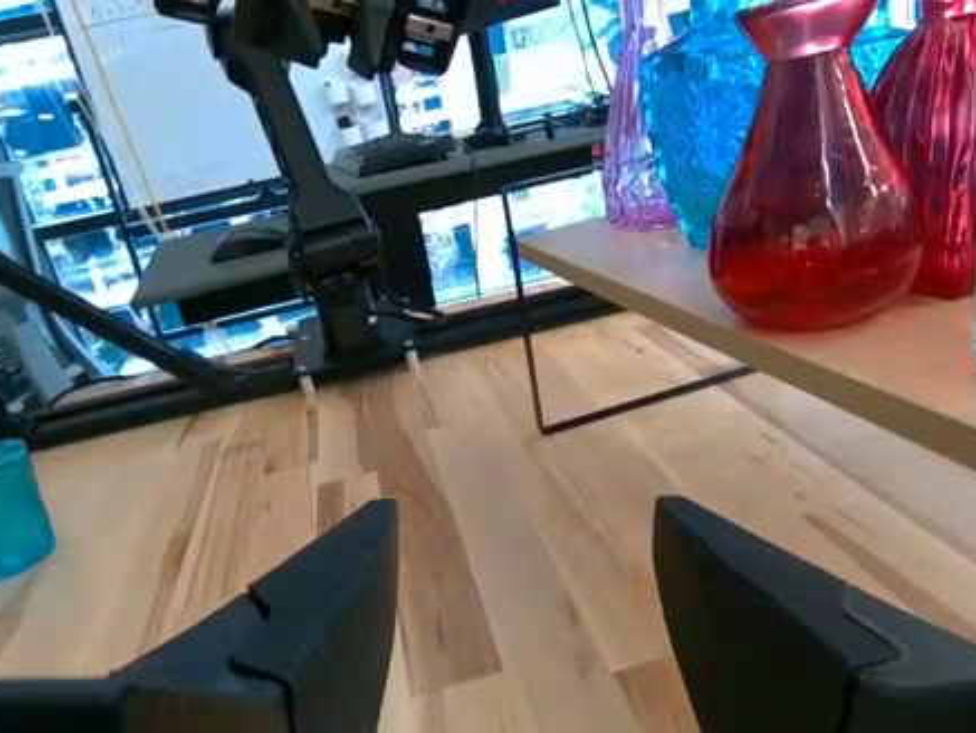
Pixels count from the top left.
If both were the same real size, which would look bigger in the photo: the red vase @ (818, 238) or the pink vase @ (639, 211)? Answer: the red vase
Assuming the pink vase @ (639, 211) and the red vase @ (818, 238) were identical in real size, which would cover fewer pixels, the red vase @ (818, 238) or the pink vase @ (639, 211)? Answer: the pink vase
